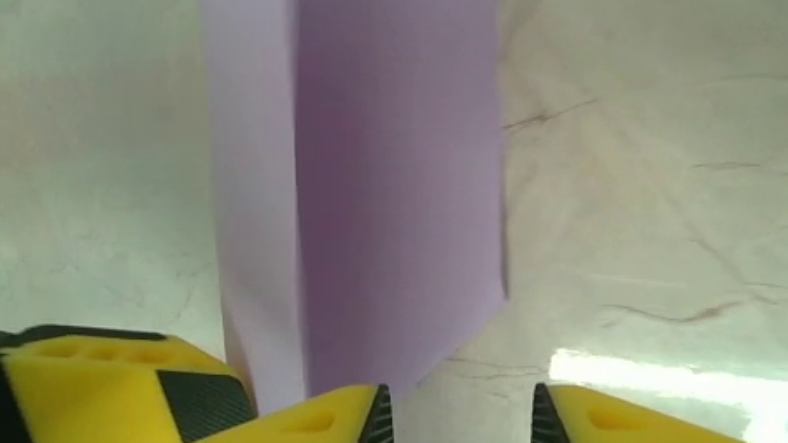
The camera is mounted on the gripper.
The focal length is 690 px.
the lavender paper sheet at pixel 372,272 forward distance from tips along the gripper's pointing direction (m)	0.078
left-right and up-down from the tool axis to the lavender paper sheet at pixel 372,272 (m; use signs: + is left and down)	[+0.022, +0.031]
